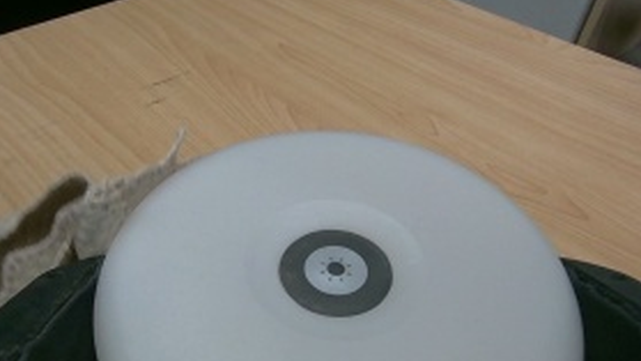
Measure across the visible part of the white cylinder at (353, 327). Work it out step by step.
True span ≈ 7.3 cm
Edges: (95, 327), (580, 327)
Span in pixels = 580 - 95 = 485 px
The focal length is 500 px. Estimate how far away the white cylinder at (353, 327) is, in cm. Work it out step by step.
Distance = focal length × true span / span in pixels = 500 × 7.3 / 485 = 7.5 cm
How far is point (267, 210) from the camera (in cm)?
8.6
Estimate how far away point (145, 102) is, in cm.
33.7
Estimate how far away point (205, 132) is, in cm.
31.5
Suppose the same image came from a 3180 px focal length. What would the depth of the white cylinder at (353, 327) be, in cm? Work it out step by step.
Distance = focal length × true span / span in pixels = 3180 × 7.3 / 485 = 47.9 cm
